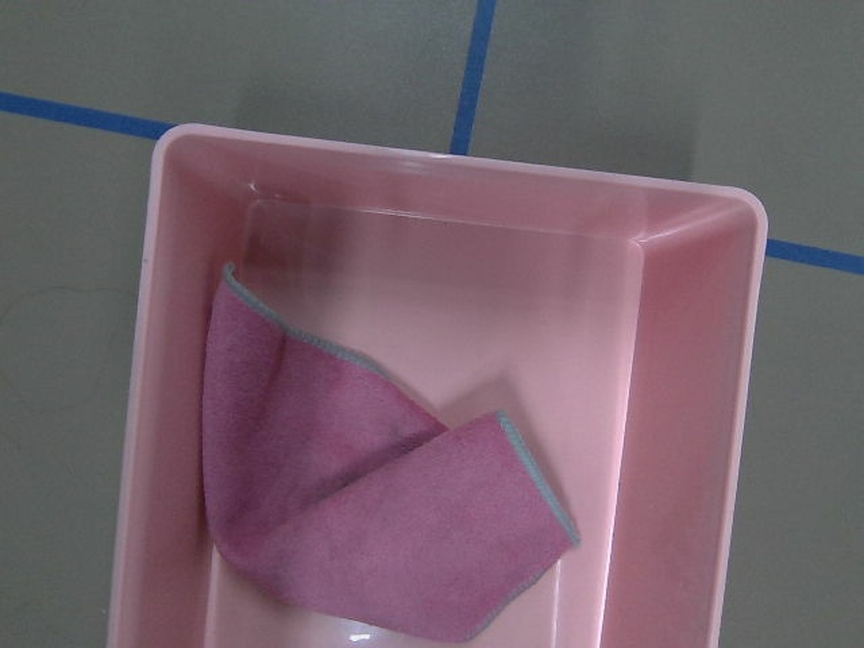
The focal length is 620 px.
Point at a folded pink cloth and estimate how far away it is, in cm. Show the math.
Pixel: (366, 527)
Opposite edges: (203, 410), (535, 582)
Size in pixels = sqrt((535 - 203)^2 + (582 - 410)^2) = 374 px
Actual size ≈ 19.8 cm
Depth = focal length * actual size / size in pixels = 620 * 19.8 / 374 = 32.8 cm
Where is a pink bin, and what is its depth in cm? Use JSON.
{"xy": [689, 407], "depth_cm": 29.0}
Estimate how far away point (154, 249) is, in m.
0.244
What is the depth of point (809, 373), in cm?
35.9
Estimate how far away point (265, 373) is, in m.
0.316
